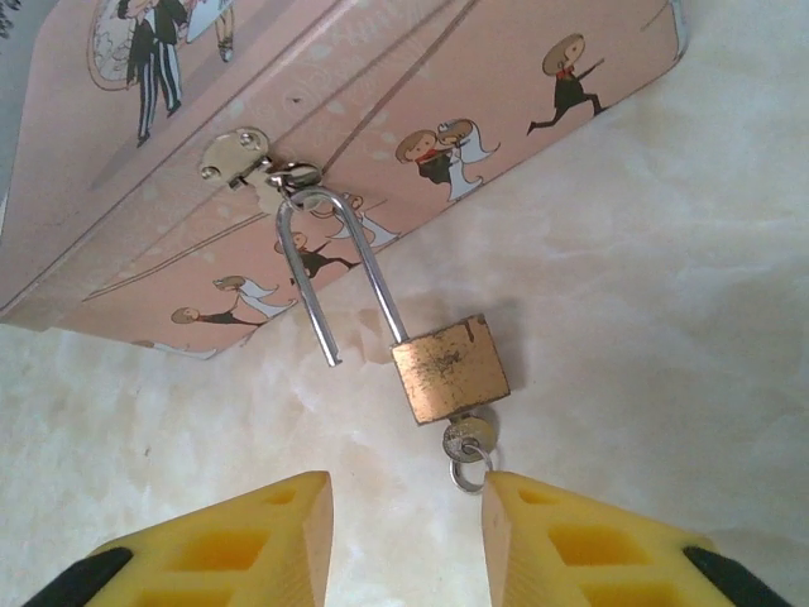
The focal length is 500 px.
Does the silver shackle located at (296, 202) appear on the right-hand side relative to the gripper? no
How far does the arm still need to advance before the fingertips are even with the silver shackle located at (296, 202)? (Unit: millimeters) Roughly 79 mm.
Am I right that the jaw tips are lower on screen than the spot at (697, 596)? No.
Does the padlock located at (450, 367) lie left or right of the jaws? Hmm, right.
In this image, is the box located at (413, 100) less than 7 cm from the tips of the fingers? no
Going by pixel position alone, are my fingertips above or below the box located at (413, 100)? In the image, the fingertips are below the box located at (413, 100).
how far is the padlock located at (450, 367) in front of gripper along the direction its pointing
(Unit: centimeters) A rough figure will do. Roughly 5 cm.
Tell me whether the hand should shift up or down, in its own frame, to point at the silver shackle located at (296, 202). You'd move up.
